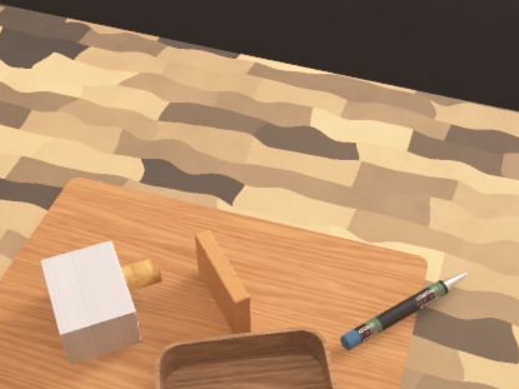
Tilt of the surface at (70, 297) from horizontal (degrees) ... 0 deg
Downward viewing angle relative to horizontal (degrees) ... 46 deg
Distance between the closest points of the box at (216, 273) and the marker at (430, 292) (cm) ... 7.0 centimetres
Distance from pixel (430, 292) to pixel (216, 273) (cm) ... 17.4 centimetres
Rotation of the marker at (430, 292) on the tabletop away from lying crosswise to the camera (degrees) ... 32 deg
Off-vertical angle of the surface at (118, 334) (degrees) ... 0 deg
